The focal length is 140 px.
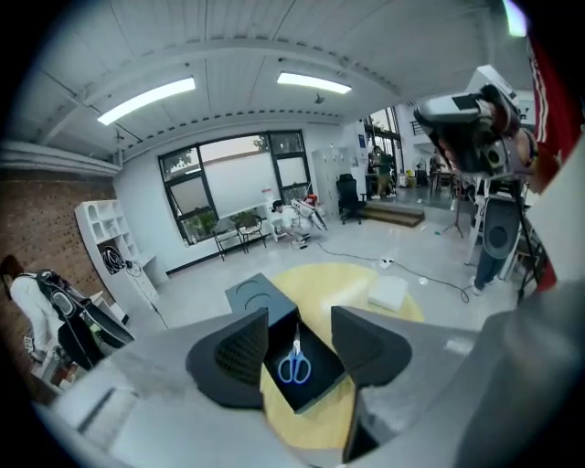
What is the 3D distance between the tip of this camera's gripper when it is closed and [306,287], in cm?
41.3

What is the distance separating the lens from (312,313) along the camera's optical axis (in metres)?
0.394

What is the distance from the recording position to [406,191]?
398.7cm

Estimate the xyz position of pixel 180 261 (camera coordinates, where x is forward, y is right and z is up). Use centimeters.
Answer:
(246.8, -251.1, -51.4)

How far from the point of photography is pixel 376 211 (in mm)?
2971

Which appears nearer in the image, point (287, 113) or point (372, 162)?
point (287, 113)

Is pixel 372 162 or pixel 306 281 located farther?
pixel 372 162

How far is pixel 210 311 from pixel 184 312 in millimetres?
424

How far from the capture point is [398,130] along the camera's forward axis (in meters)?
4.383

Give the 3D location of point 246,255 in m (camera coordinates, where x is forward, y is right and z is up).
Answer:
(2.549, -0.955, -0.331)

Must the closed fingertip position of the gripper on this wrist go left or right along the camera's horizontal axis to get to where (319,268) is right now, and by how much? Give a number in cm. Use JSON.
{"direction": "right", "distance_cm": 9.2}

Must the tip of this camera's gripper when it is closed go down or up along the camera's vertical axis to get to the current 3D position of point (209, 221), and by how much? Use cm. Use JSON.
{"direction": "up", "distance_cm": 42.5}

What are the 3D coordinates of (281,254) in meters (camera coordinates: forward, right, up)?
(2.317, -0.256, -0.277)

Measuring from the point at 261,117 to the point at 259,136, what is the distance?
46.1cm

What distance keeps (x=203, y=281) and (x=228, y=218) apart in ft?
5.128

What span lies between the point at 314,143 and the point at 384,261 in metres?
3.277

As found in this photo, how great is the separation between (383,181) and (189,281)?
18.546 feet

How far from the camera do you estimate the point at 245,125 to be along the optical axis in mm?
2423

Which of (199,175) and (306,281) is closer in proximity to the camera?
(306,281)

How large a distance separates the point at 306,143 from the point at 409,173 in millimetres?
5067

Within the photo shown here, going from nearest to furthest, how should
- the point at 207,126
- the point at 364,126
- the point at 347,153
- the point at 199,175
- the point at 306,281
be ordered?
1. the point at 306,281
2. the point at 207,126
3. the point at 199,175
4. the point at 347,153
5. the point at 364,126

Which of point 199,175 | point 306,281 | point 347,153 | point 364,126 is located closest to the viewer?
point 306,281

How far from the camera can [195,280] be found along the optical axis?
2007 millimetres

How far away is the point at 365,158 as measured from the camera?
3759 mm

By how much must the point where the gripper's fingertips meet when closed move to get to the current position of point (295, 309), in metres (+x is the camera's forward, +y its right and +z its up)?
(0.235, -0.009, -0.137)

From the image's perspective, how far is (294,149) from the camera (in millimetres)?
3133

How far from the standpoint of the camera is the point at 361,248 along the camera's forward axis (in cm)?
200.8
